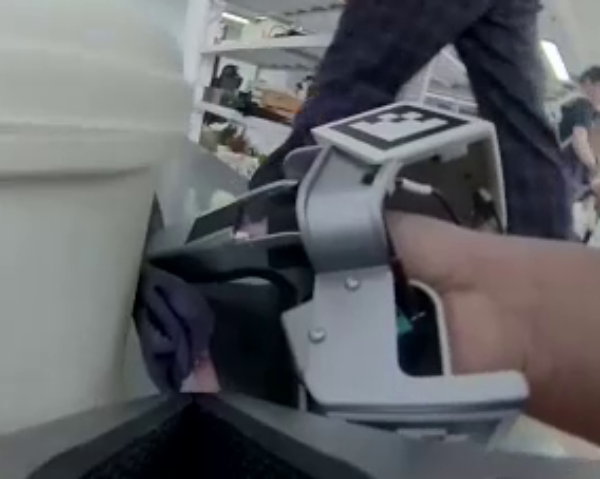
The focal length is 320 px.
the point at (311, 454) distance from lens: 75 millimetres
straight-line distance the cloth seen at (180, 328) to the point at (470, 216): 163 millimetres
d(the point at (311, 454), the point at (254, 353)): 81 millimetres
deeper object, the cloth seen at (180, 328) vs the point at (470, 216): the point at (470, 216)
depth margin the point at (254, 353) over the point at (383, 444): 71 millimetres
